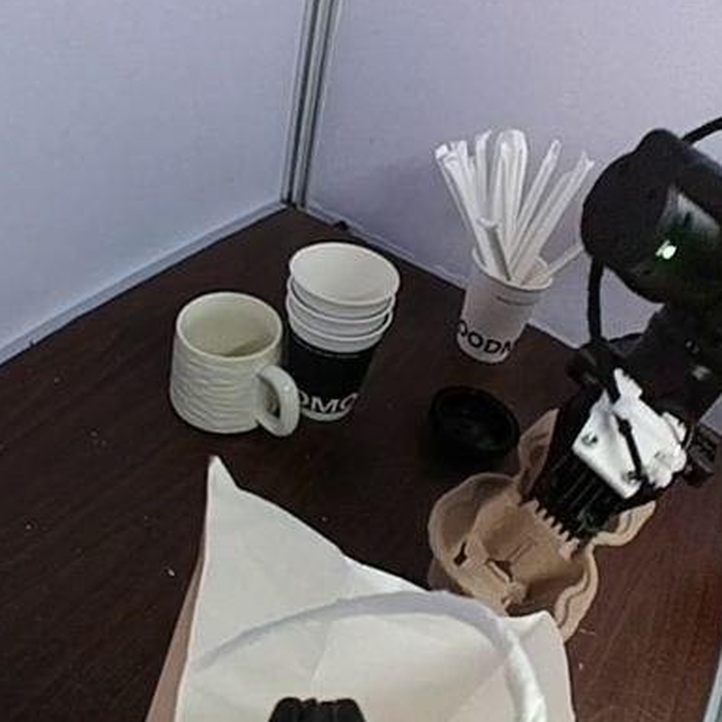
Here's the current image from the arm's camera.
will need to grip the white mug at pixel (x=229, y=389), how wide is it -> 0.089 metres.
